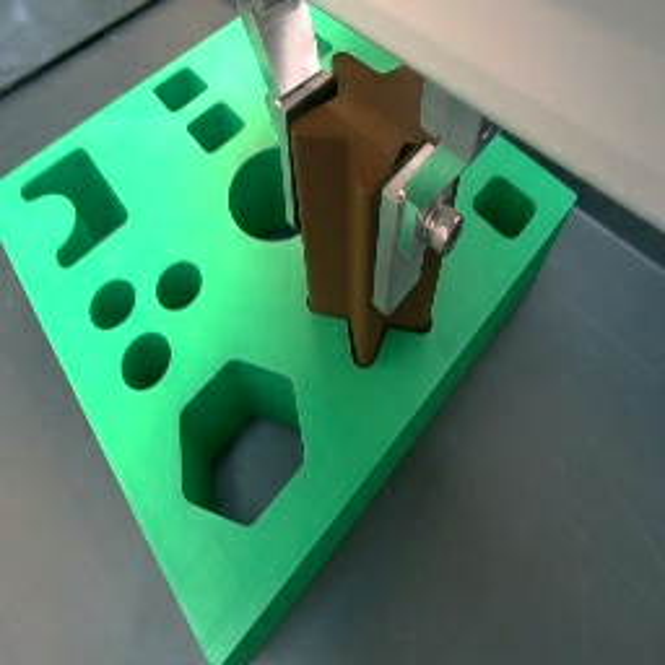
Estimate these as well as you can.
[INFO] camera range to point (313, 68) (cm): 13.2
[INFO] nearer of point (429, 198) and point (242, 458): point (429, 198)
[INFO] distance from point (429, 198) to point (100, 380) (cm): 15.3
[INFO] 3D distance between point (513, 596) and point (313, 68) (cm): 18.8
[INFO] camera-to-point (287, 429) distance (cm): 21.6
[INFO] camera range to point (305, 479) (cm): 15.8
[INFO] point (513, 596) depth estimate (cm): 18.5
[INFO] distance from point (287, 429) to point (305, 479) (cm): 6.0
